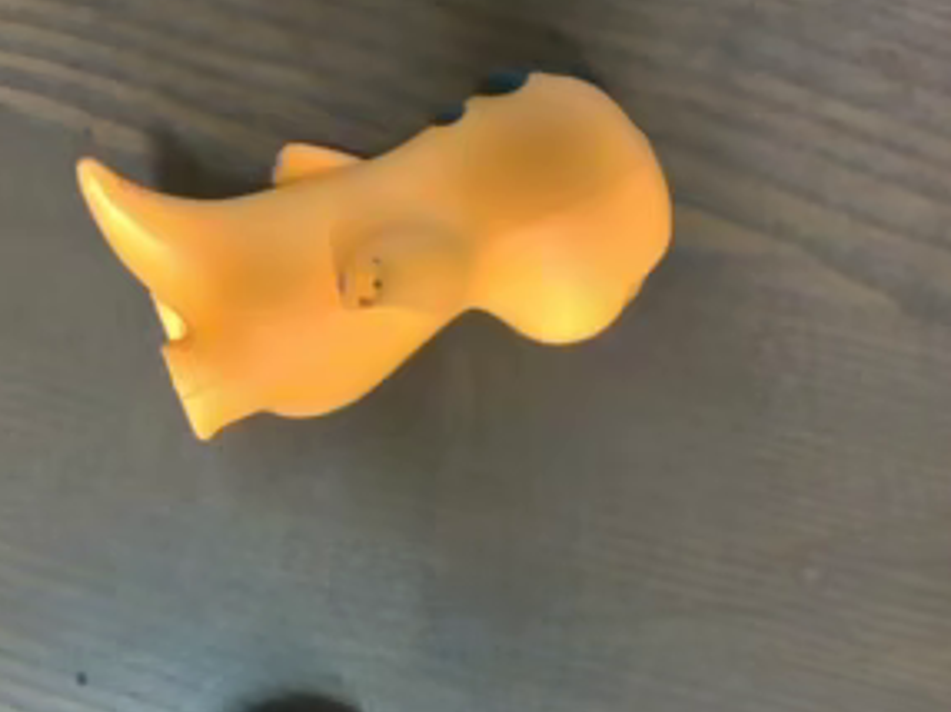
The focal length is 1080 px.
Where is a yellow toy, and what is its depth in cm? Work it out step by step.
Pixel: (503, 217)
Endpoints: (153, 297), (665, 195)
Size in the image = √((665 - 153)² + (297 - 195)²) = 522 px
True size ≈ 13.0 cm
Distance from the camera = focal length · true size / size in the image = 1080 · 13.0 / 522 = 26.9 cm
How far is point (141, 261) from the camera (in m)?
0.261
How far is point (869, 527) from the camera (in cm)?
31.8
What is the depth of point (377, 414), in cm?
31.7
